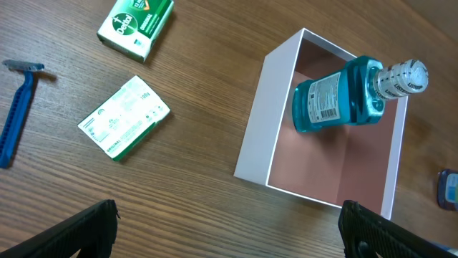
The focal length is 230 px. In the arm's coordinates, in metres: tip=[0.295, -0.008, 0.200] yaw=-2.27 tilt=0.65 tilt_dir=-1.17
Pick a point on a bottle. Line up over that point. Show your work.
Bottle: at (336, 99)
Going straight down, the gripper lands at: (172, 172)
Offset right in the picture ~ 0.177 m
Offset up in the picture ~ 0.090 m
Picture right, in the arm's axes = (cos(yaw), sin(yaw)) = (cos(-2.27), sin(-2.27)) = (-0.644, -0.765)
Picture up, in the arm's axes = (-sin(yaw), cos(yaw)) = (0.765, -0.644)
Move = offset right * picture right + offset up * picture up = 0.177 * (-0.644, -0.765) + 0.090 * (0.765, -0.644) = (-0.045, -0.193) m
New position = tip + move = (0.295, -0.008) + (-0.045, -0.193) = (0.250, -0.201) m
Length of the move = sqrt((-0.045)**2 + (-0.193)**2) = 0.198 m
Lined up before the move (within 0.02 m)? 0.198 >= 0.02, so no
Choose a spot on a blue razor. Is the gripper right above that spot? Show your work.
Blue razor: at (17, 107)
Going straight down, the gripper lands at: (172, 172)
Offset right in the picture ~ -0.165 m
Offset up in the picture ~ 0.069 m
Picture right, in the arm's axes = (cos(yaw), sin(yaw)) = (cos(-2.27), sin(-2.27)) = (-0.644, -0.765)
Picture up, in the arm's axes = (-sin(yaw), cos(yaw)) = (0.765, -0.644)
Move = offset right * picture right + offset up * picture up = -0.165 * (-0.644, -0.765) + 0.069 * (0.765, -0.644) = (0.159, 0.082) m
New position = tip + move = (0.295, -0.008) + (0.159, 0.082) = (0.454, 0.074) m
Length of the move = sqrt(0.159**2 + 0.082**2) = 0.179 m
Lined up (within 0.02 m)? 0.179 >= 0.02, so no
